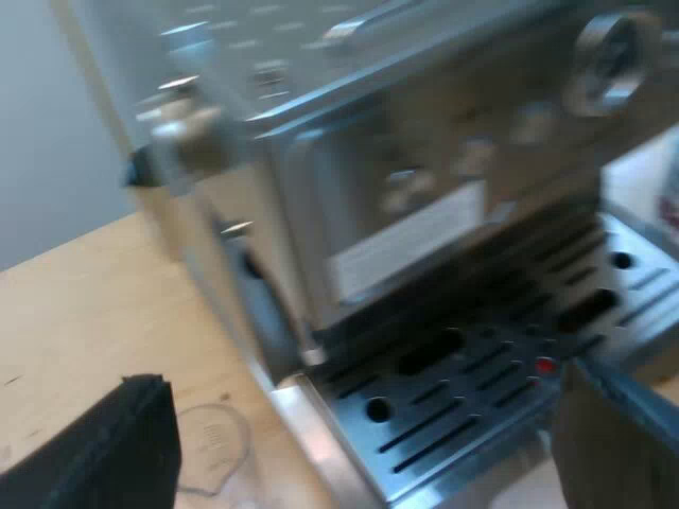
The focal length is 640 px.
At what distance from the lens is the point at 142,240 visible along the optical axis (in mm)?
648

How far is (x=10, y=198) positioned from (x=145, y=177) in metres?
0.54

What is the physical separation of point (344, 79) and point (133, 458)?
13.0 cm

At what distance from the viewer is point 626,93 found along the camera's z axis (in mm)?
269

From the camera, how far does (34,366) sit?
1.810 ft

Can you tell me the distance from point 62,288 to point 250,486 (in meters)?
0.29

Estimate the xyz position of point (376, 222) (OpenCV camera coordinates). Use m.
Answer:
(0.010, -0.017, 0.230)

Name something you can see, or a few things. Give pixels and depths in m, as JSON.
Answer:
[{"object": "espresso machine", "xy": [424, 212], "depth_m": 0.242}]

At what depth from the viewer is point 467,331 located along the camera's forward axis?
17.97 inches

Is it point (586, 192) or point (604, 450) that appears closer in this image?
point (604, 450)

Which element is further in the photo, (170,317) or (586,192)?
(170,317)

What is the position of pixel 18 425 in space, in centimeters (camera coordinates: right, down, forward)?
(-26.0, 12.3, 51.2)

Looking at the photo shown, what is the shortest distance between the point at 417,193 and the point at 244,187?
0.205ft

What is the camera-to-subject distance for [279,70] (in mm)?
199

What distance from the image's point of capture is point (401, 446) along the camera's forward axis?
400 millimetres

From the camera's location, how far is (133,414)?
0.323 ft

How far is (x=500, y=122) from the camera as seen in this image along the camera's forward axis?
0.23m

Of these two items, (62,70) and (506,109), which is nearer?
(506,109)
